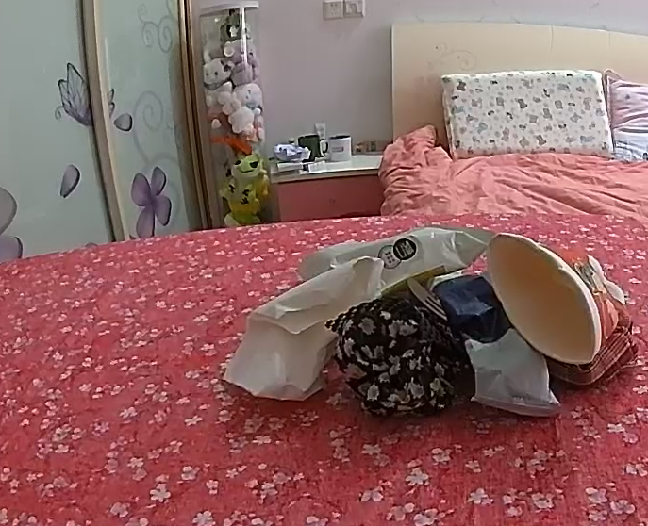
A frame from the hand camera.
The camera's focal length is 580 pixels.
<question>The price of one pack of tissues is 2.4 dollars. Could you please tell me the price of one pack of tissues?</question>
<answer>2.4 dollars</answer>
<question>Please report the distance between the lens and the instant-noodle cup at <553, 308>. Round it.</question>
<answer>12 inches.</answer>
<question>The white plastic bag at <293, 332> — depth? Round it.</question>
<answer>14 inches.</answer>
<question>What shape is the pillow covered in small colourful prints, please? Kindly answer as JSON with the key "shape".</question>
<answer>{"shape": "rectangular"}</answer>
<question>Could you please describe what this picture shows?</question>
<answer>A bedroom in which a small pile of wrappers, fabric items and a paper cup or bowl lies on a red floral surface, with a bed, a nightstand and a clear container of soft toys behind it.</answer>
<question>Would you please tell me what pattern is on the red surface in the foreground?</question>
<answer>Small pale flowers</answer>
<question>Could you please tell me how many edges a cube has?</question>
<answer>12 edges</answer>
